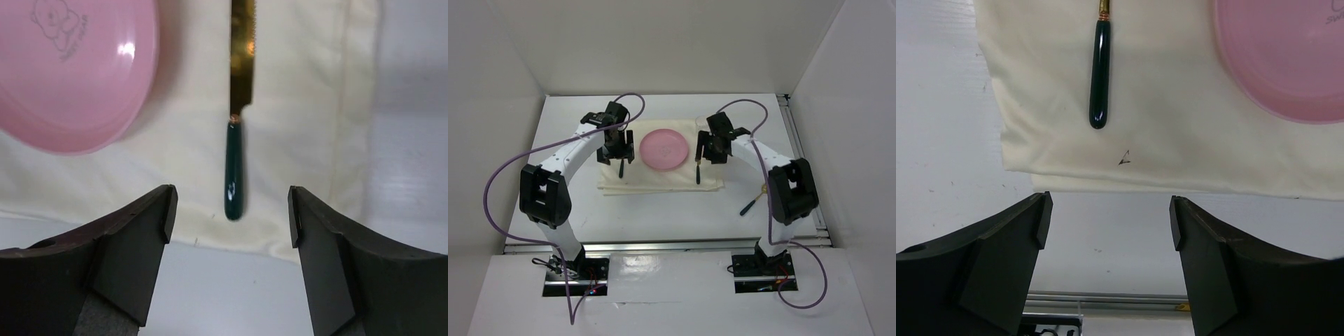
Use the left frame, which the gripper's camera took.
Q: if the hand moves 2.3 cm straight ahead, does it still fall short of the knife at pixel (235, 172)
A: yes
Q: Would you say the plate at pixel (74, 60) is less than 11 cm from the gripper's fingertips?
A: no
